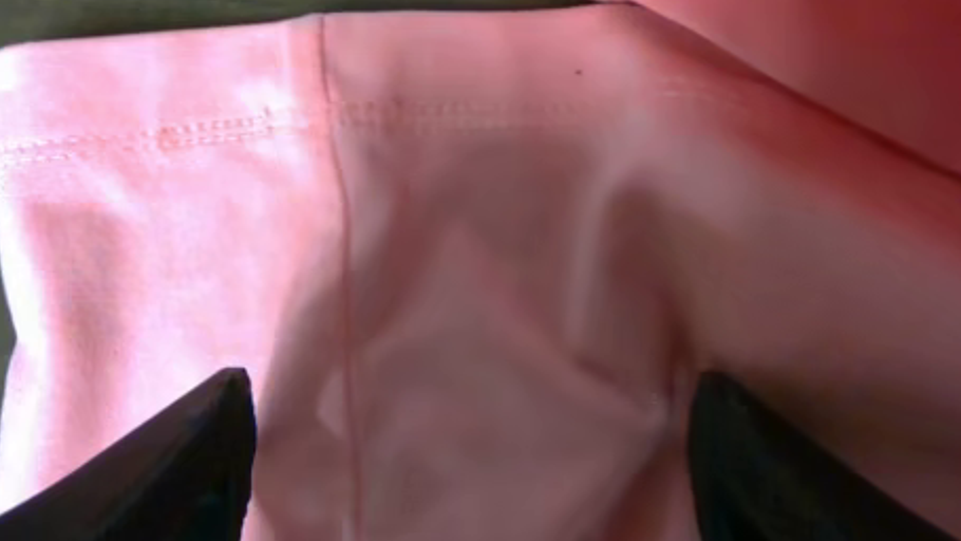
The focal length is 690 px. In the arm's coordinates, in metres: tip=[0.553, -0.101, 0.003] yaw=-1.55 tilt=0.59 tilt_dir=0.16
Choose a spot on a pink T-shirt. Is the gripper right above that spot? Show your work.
Pink T-shirt: pixel (780, 176)
Where the gripper would land: (474, 417)
Offset right in the picture ≈ 0.045 m
Offset up in the picture ≈ 0.036 m
Picture right, in the arm's axes = (cos(yaw), sin(yaw)) = (cos(-1.55), sin(-1.55)) = (0.021, -1.000)
Picture up, in the arm's axes = (-sin(yaw), cos(yaw)) = (1.000, 0.021)
Move = offset right * picture right + offset up * picture up = 0.045 * (0.021, -1.000) + 0.036 * (1.000, 0.021) = (0.037, -0.044) m
Target = tip + move = (0.553, -0.101) + (0.037, -0.044) = (0.590, -0.145) m
Length of the move = sqrt(0.037^2 + (-0.044)^2) = 0.057 m
Lined up (within 0.02 m)? 0.057 >= 0.02, so no
